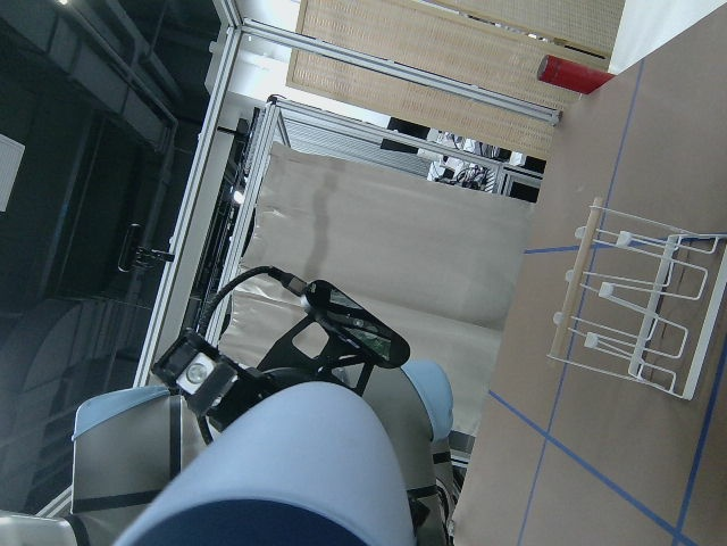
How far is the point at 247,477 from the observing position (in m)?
0.114

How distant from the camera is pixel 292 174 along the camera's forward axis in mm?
2011

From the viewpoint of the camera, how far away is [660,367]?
0.767 metres

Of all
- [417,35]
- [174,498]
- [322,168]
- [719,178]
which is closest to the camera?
[174,498]

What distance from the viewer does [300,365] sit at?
390 mm

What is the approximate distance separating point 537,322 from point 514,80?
1009 mm

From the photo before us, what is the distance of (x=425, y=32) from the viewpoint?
1.822 meters

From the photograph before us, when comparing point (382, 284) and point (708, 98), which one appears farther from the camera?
point (382, 284)

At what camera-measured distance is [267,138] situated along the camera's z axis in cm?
201.6

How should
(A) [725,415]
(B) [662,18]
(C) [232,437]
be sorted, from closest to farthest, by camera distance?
(C) [232,437] < (A) [725,415] < (B) [662,18]

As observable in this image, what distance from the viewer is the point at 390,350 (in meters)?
0.380

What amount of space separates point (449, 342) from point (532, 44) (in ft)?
3.611

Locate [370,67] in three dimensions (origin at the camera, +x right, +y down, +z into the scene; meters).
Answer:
(0.019, -0.545, 1.405)

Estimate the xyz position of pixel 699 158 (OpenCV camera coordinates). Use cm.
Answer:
(52.5, -17.6, 81.7)

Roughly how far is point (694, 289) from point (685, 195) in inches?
6.70

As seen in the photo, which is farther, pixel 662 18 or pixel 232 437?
pixel 662 18

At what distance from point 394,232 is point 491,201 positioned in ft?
1.293

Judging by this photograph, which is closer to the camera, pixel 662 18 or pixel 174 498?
pixel 174 498

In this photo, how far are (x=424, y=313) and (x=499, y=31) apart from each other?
3.407 ft

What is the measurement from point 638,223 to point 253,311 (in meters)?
1.413

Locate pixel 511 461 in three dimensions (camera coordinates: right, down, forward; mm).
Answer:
(340, 436, 1204)

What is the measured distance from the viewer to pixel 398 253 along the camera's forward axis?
6.630 ft

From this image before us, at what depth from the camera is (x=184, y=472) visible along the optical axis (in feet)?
0.408
